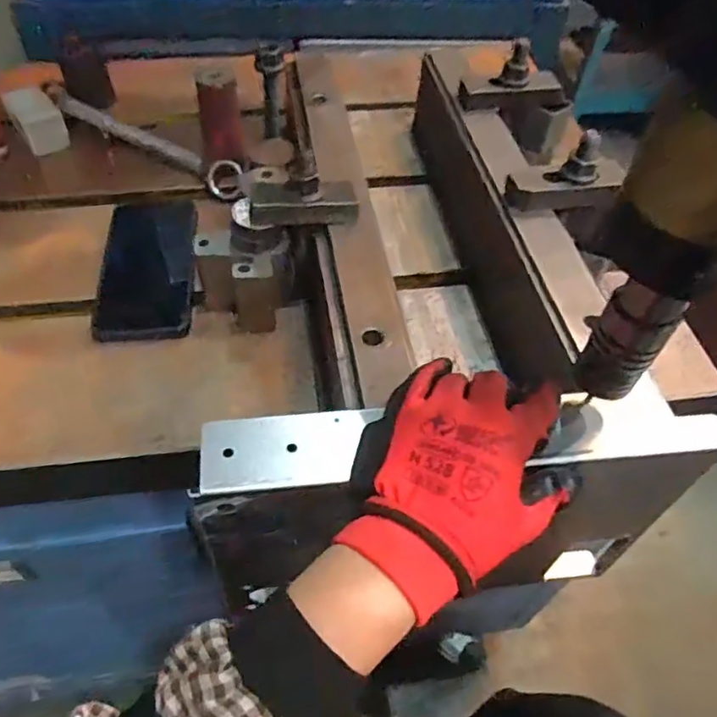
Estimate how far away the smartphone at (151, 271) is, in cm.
52.1
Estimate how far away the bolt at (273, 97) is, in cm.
53.1
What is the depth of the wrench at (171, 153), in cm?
63.8
